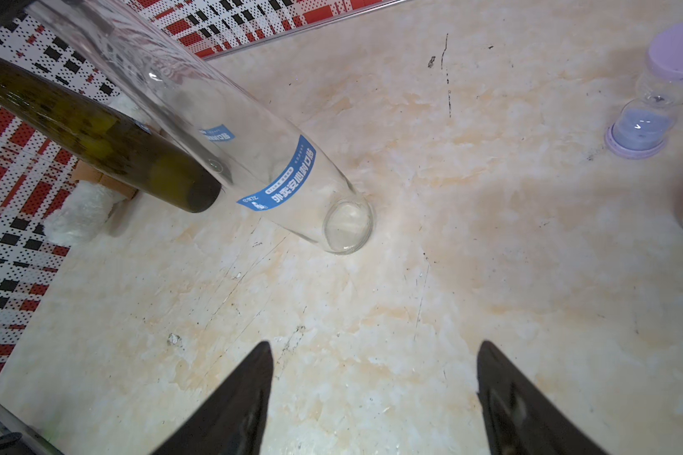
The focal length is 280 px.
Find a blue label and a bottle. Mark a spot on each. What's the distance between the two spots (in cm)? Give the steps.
Blue label: pixel (280, 191), depth ~ 21.3 cm
Bottle: pixel (94, 132), depth ~ 32.9 cm
Difference across the image ~ 26.7 cm
Depth difference = 32.9 - 21.3 = 11.6 cm
Distance = sqrt(difference across the image**2 + depth difference**2) = sqrt(26.7**2 + 11.6**2) = 29.1 cm
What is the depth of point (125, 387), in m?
0.383
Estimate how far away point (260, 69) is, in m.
0.579
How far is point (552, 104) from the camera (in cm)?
31.1
